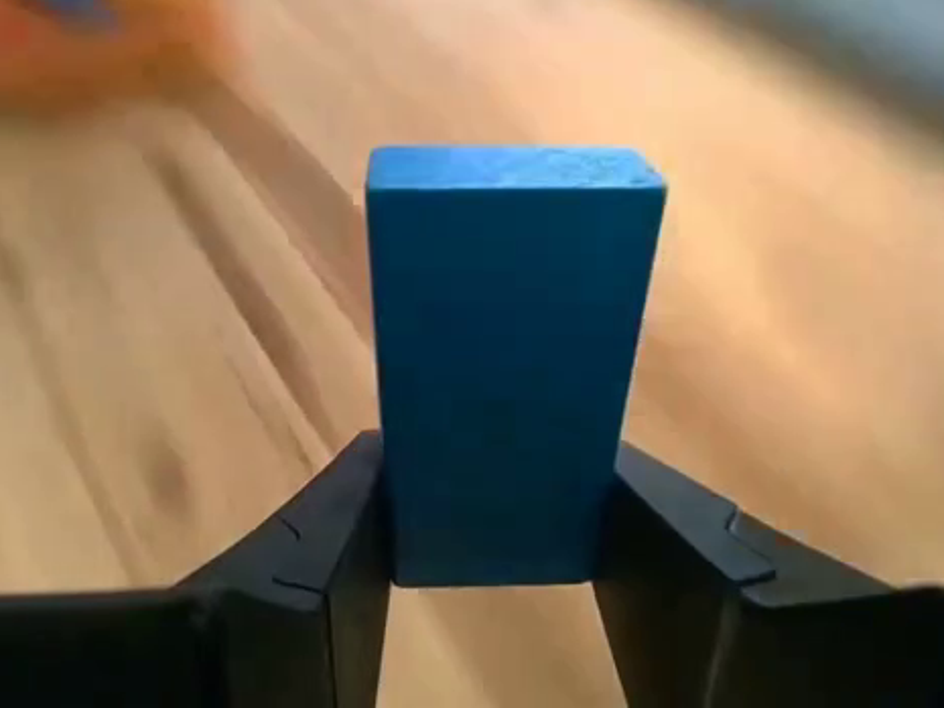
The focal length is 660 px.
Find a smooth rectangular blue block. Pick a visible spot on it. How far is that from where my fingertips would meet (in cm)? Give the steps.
Where the fingertips would meet: pixel (495, 458), depth: about 10.9 cm
Smooth rectangular blue block: pixel (510, 228), depth: about 7.1 cm
Ahead = object depth - fingertip depth = 7.1 - 10.9 = -3.8 cm
Right of the fingertips: about -0.2 cm
Down from the fingertips: about -3.1 cm
Total distance = sqrt(ahead^2 + right^2 + down^2) = sqrt((-3.8)^2 + (-0.2)^2 + (-3.1)^2) = 4.9 cm
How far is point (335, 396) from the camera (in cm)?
31.4
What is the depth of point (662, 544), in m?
0.073
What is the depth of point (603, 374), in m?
0.081
